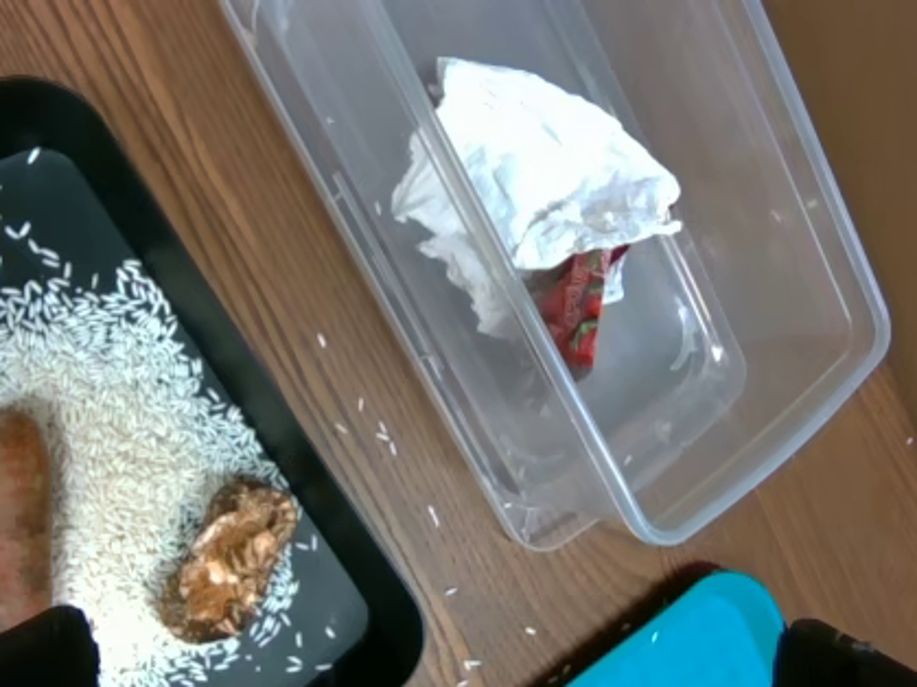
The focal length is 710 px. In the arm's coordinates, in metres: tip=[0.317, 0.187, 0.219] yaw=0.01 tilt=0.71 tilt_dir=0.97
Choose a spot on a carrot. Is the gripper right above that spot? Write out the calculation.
Carrot: pixel (5, 456)
Where the gripper would land: (200, 526)
Gap right in the picture ≈ -0.068 m
Gap up in the picture ≈ 0.027 m
Picture right, in the arm's axes = (cos(yaw), sin(yaw)) = (cos(0.01), sin(0.01)) = (1.000, 0.010)
Picture up, in the arm's axes = (-sin(yaw), cos(yaw)) = (-0.010, 1.000)
Move = gap right · picture right + gap up · picture up = -0.068 · (1.000, 0.010) + 0.027 · (-0.010, 1.000) = (-0.068, 0.026) m
New position = tip + move = (0.317, 0.187) + (-0.068, 0.026) = (0.249, 0.213) m
Length of the move = √((-0.068)² + 0.026²) = 0.073 m
Lined up (within 0.02 m)? 0.073 ≥ 0.02, so no
